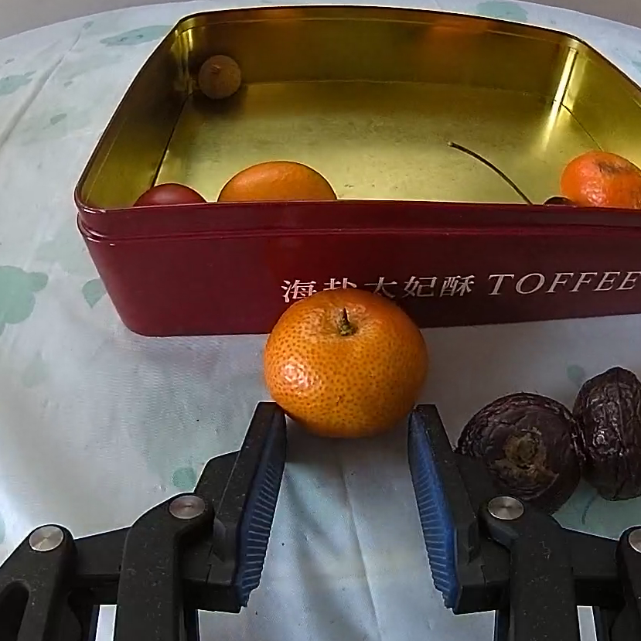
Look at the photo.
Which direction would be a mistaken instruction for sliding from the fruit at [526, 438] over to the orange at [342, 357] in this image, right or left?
right

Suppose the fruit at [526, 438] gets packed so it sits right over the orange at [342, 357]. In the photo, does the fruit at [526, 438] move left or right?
left

